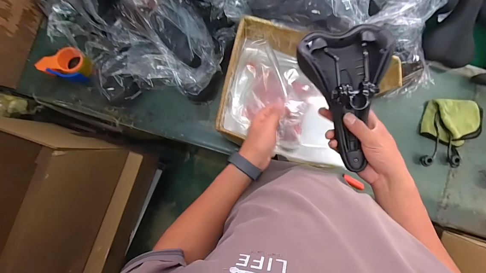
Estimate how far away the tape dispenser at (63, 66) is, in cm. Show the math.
Edge pixels: (34, 63), (89, 78)
True span ≈ 17.8 cm
Apparent span = √((89 − 34)² + (78 − 63)²) = 57 px
Focal length ≈ 240 px
Depth = focal length × true span / apparent span = 240 × 17.8 / 57 = 74.9 cm
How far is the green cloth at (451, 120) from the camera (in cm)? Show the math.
Edge pixels: (419, 123), (482, 122)
True span ≈ 20.4 cm
Apparent span = √((482 − 419)² + (123 − 122)²) = 63 px
Depth = focal length × true span / apparent span = 240 × 20.4 / 63 = 77.7 cm
